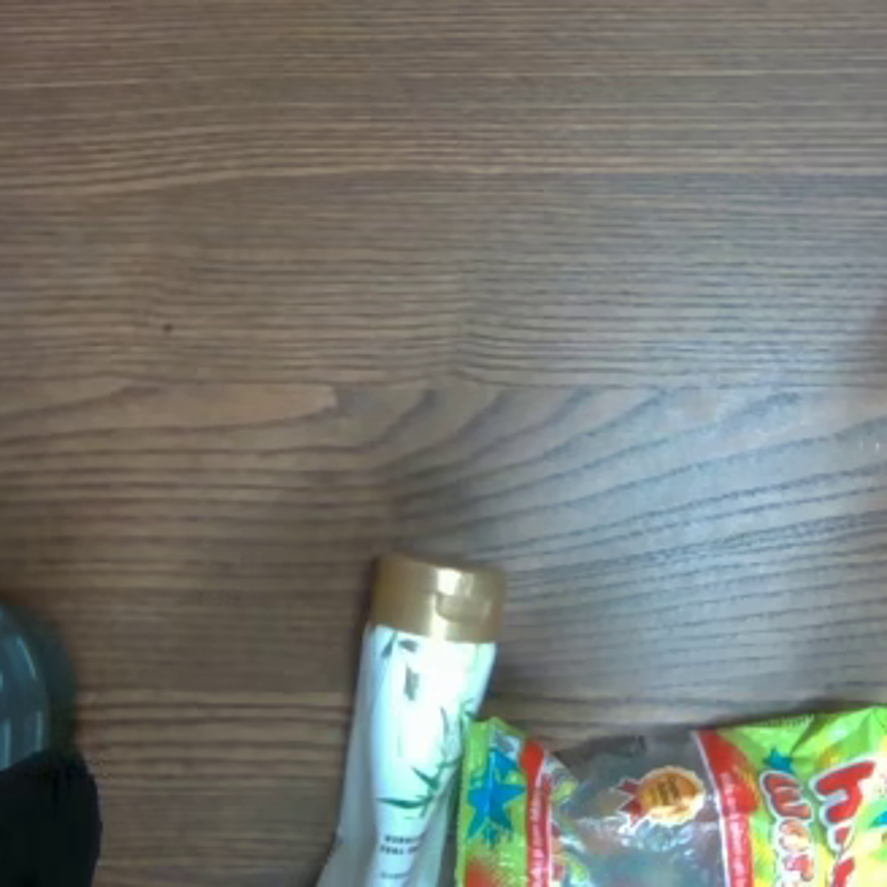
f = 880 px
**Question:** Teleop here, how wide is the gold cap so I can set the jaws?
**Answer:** 2.7cm

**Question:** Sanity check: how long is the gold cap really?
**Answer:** 4.5cm

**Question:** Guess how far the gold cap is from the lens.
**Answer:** 30.3cm

